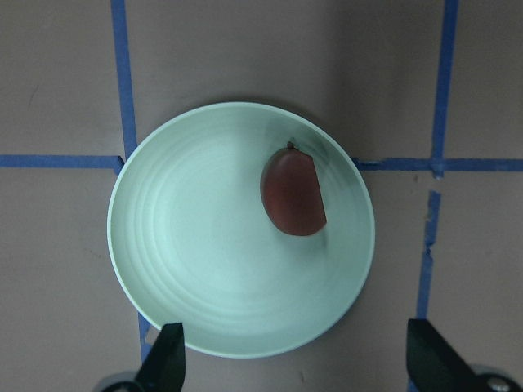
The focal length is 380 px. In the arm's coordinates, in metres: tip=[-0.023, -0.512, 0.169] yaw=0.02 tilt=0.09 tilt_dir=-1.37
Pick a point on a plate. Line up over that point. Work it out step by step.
Plate: pixel (200, 256)
Going straight down, the gripper lands at: (277, 231)
Gap right in the image ≈ -0.062 m
Gap up in the image ≈ -0.021 m
Image right, in the arm's axes = (cos(yaw), sin(yaw)) = (cos(0.02), sin(0.02)) = (1.000, 0.020)
Image up, in the arm's axes = (-sin(yaw), cos(yaw)) = (-0.020, 1.000)
Move = gap right * image right + gap up * image up = -0.062 * (1.000, 0.020) + (-0.021) * (-0.020, 1.000) = (-0.062, -0.022) m
Goal = tip + move = (-0.023, -0.512) + (-0.062, -0.022) = (-0.085, -0.534) m
Distance to move = sqrt((-0.062)^2 + (-0.022)^2) = 0.066 m
Lined up already (within 0.02 m)? 0.066 >= 0.02, so no
